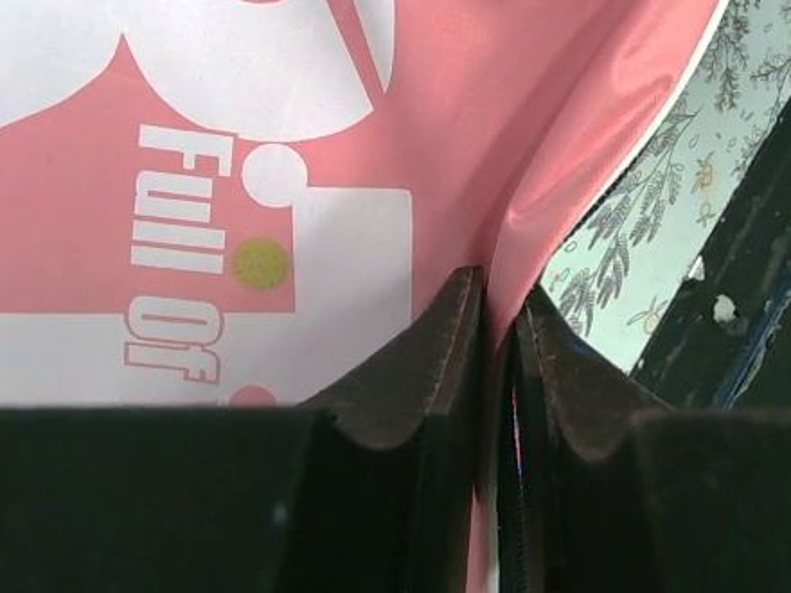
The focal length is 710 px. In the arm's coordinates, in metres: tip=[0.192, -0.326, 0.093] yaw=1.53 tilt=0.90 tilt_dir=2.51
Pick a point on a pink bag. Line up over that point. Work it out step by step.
Pink bag: pixel (311, 38)
Spot straight below the gripper: (355, 227)
Error right in the image ≈ -0.030 m
Error up in the image ≈ 0.051 m
Image right, in the arm's axes = (cos(yaw), sin(yaw)) = (cos(1.53), sin(1.53)) = (0.041, 0.999)
Image up, in the arm's axes = (-sin(yaw), cos(yaw)) = (-0.999, 0.041)
Move = error right · image right + error up · image up = -0.030 · (0.041, 0.999) + 0.051 · (-0.999, 0.041) = (-0.052, -0.028) m
New position = tip + move = (0.192, -0.326) + (-0.052, -0.028) = (0.140, -0.354) m
Distance to move = √((-0.052)² + (-0.028)²) = 0.059 m
Lined up before moving (within 0.02 m)? 0.059 ≥ 0.02, so no
